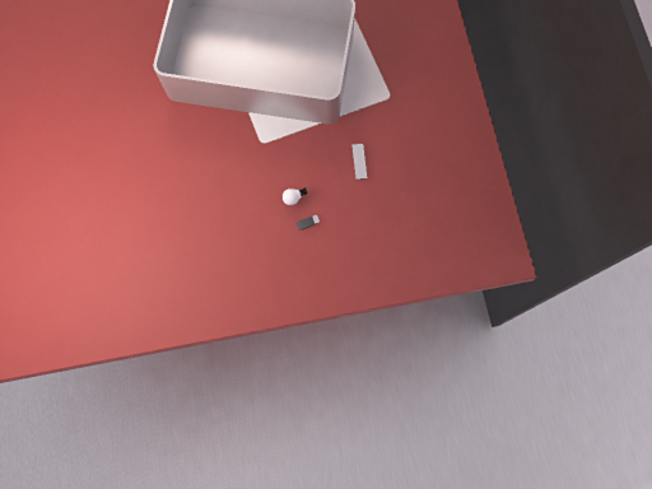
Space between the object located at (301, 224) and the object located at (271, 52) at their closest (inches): 7.2
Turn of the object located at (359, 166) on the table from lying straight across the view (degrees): 85
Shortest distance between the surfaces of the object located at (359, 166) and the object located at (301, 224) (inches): 3.9
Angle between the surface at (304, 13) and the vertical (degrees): 0
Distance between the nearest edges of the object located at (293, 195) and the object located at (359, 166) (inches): 3.7
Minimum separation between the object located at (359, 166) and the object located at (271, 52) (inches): 2.3
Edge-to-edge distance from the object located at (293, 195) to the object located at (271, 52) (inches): 5.4
